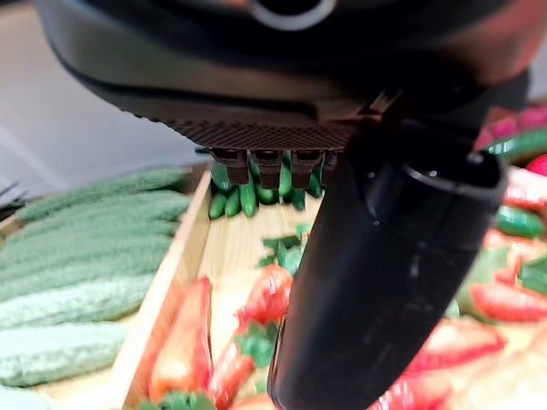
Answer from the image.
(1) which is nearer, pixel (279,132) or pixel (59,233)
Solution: Pixel (279,132).
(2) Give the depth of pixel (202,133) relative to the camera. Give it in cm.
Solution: Approximately 7.3 centimetres.
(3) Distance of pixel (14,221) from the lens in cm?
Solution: Approximately 44.4 centimetres.
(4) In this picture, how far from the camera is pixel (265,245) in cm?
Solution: Approximately 35.3 centimetres.
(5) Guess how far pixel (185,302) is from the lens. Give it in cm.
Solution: Approximately 25.1 centimetres.
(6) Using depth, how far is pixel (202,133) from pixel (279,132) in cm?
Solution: Approximately 2.2 centimetres.
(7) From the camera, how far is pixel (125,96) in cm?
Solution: Approximately 5.2 centimetres.
